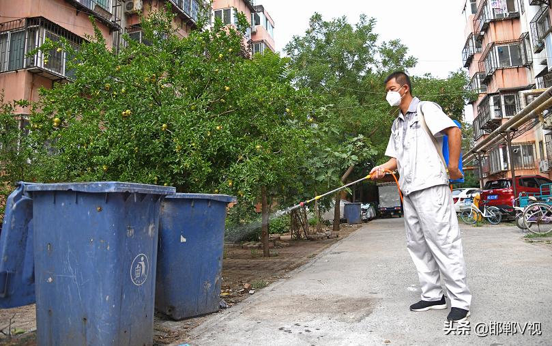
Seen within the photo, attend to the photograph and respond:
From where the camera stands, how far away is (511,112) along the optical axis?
1125 inches

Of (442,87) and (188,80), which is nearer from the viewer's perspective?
(188,80)

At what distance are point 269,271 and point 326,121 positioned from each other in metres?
4.52

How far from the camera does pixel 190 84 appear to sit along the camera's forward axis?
5.69m

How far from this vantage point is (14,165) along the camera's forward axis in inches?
271

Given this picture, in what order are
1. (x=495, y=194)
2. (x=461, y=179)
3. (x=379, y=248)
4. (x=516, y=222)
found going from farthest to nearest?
(x=495, y=194)
(x=516, y=222)
(x=379, y=248)
(x=461, y=179)

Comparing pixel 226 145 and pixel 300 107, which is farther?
pixel 300 107

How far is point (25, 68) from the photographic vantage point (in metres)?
12.3

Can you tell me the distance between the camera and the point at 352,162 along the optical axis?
34.8 feet

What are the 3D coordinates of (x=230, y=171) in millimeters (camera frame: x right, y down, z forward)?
(-569, -17, 5254)

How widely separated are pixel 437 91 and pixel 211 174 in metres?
17.3

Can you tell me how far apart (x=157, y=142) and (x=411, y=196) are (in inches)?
119

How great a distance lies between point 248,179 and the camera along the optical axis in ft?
16.9

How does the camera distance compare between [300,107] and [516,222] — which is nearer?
[300,107]

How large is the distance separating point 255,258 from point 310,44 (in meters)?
14.9

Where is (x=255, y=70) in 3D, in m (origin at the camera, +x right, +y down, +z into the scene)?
(-0.33, -1.65, 6.70)

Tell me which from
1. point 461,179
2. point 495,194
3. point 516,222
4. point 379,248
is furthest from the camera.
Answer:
point 495,194

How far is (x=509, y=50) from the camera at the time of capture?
92.1 ft

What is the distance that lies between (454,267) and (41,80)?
1342 cm

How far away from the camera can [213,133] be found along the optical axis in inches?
200

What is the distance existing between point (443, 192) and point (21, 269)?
335 centimetres

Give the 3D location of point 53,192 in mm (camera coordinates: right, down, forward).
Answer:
(-1526, 136, 2850)

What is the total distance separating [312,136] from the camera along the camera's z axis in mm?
8312
